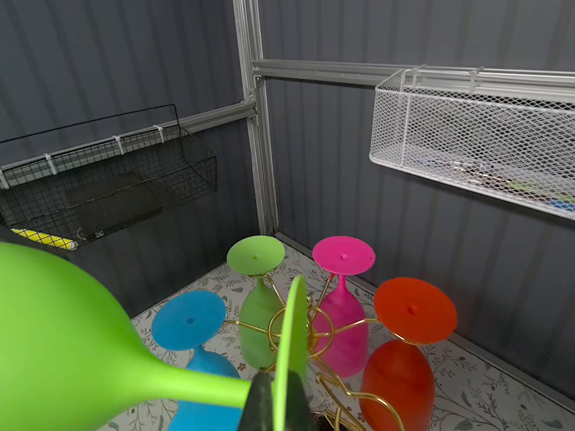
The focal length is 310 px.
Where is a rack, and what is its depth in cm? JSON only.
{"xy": [69, 195], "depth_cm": 60.9}
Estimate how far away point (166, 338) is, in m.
0.304
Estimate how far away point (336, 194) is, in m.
0.777
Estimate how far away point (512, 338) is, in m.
0.572
